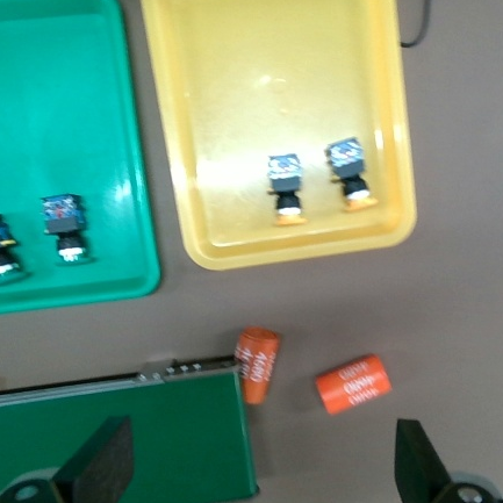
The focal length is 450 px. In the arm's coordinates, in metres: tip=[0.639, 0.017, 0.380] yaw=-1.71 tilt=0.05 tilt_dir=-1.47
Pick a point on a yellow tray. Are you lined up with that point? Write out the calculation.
Yellow tray: pixel (267, 70)
Going straight down, the gripper lands at: (270, 283)
Error right in the image: about 0.001 m
Error up in the image: about 0.246 m
Image right, in the arm's axes = (cos(yaw), sin(yaw)) = (cos(-1.71), sin(-1.71)) = (-0.139, -0.990)
Image up, in the arm's axes = (-sin(yaw), cos(yaw)) = (0.990, -0.139)
Move = error right * image right + error up * image up = 0.001 * (-0.139, -0.990) + 0.246 * (0.990, -0.139) = (0.243, -0.035) m
Target = tip + move = (0.639, 0.017) + (0.243, -0.035) = (0.882, -0.018) m
Length of the move = sqrt(0.243^2 + (-0.035)^2) = 0.246 m
Lined up (within 0.02 m)? 0.246 >= 0.02, so no
